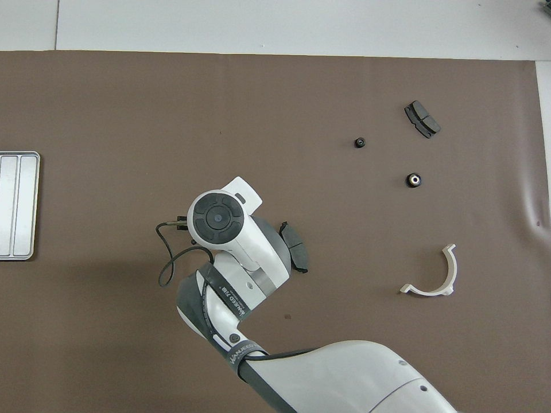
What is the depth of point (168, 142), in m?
0.897
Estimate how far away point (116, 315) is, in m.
0.849
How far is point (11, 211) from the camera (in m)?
0.864
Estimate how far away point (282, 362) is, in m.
0.457
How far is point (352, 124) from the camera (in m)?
0.909
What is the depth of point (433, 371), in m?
0.837
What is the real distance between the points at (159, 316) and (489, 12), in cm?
106.7
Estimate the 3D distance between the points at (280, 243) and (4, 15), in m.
0.874
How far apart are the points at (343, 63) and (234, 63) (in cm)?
25.7
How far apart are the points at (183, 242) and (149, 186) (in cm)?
15.0
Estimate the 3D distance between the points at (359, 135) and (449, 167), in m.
0.215
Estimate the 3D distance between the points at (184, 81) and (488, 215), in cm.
75.8
